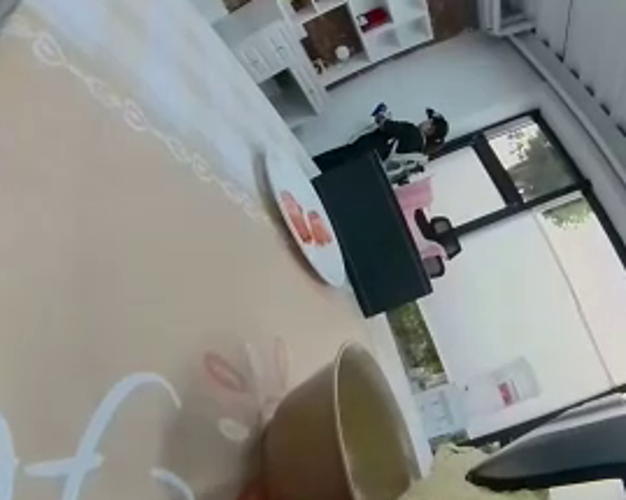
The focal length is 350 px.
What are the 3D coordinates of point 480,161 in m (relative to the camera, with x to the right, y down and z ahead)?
(1.543, -0.884, 3.142)

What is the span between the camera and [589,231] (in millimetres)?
2527

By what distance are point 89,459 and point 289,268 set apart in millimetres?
206

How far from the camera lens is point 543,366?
227.6 centimetres

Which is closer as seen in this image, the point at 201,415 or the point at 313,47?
the point at 201,415

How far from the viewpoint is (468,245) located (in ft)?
9.507

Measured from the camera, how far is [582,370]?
2.135m

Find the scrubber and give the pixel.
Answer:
(503, 496)

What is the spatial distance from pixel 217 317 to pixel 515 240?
10.319 ft

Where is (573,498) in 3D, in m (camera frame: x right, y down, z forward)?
(1.952, 1.777, 1.757)

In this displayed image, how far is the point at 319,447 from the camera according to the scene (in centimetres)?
10.1

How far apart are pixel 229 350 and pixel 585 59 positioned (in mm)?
3692

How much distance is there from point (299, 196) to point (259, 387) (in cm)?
23.4

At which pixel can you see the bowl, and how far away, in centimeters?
(324, 445), 10.1 centimeters

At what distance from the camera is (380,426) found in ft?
0.591

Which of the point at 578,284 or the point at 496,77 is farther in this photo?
the point at 496,77

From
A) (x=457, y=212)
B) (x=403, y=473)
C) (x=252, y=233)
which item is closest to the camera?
(x=403, y=473)

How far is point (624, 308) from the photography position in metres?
2.176

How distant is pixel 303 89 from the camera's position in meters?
3.104
